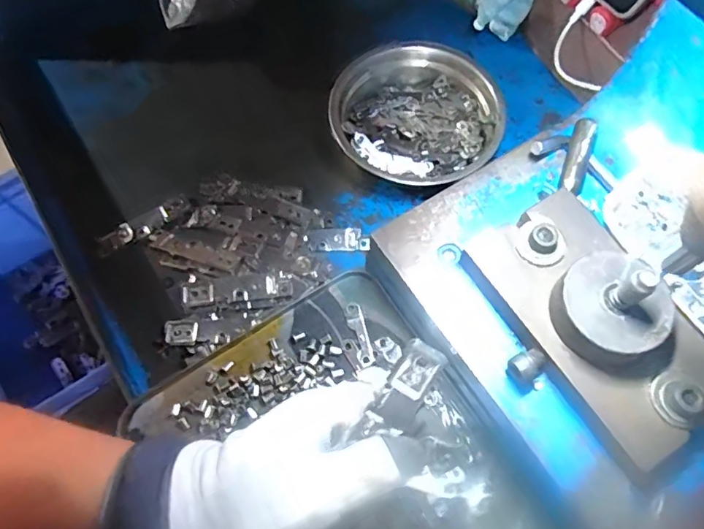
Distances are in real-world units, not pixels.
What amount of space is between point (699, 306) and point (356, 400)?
0.204 meters

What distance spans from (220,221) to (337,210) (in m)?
0.105

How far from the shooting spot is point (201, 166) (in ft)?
1.675

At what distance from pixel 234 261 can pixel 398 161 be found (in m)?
0.164

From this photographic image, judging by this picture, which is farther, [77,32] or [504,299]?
[77,32]

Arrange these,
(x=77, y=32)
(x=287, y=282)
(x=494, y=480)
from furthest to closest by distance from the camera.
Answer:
(x=77, y=32), (x=287, y=282), (x=494, y=480)

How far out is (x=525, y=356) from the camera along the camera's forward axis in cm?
29.7

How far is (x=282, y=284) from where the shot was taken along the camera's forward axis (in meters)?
0.422

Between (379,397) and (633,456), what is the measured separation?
0.479 ft

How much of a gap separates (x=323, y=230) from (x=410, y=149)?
105 mm

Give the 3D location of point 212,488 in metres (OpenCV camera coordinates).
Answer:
(-0.066, 0.105, 0.248)

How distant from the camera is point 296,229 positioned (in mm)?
458

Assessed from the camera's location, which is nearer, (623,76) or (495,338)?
(495,338)

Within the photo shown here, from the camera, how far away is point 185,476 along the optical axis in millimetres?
252

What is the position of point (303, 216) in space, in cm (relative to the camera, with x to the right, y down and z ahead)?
(-4.3, -4.2, 46.2)

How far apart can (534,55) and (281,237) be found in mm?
323

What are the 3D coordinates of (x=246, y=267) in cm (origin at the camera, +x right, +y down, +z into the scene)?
(-8.7, 0.3, 43.1)

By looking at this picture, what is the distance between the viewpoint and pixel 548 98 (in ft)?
1.732

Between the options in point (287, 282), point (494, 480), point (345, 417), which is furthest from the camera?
point (287, 282)

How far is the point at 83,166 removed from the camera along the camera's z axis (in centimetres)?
56.3

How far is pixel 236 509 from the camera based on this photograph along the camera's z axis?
0.240 meters

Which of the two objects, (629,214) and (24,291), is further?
(24,291)

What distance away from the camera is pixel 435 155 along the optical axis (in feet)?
1.497
